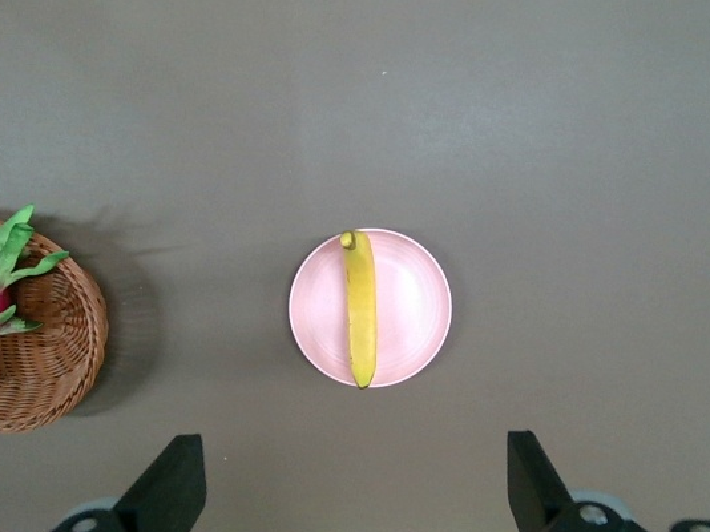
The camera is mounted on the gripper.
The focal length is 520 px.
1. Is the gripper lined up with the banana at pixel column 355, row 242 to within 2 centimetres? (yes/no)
No.
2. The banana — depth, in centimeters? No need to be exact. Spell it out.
Fifty-seven centimetres.
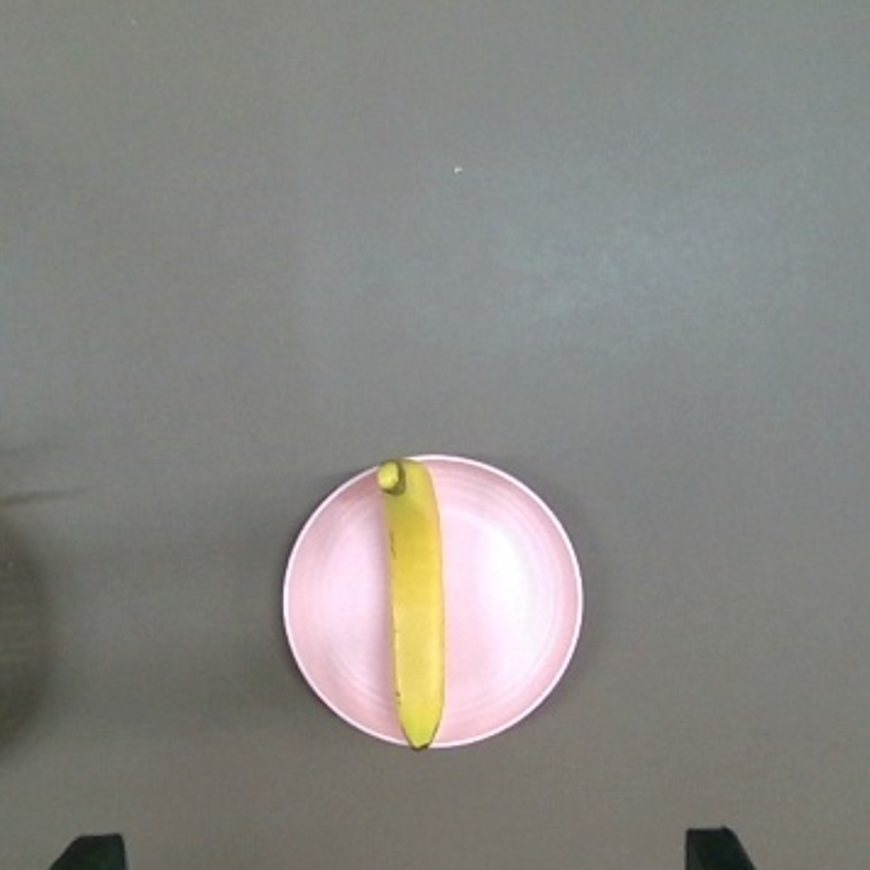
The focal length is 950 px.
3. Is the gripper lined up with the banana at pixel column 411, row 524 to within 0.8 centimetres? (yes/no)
No.
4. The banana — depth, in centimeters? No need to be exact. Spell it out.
Fifty-eight centimetres.
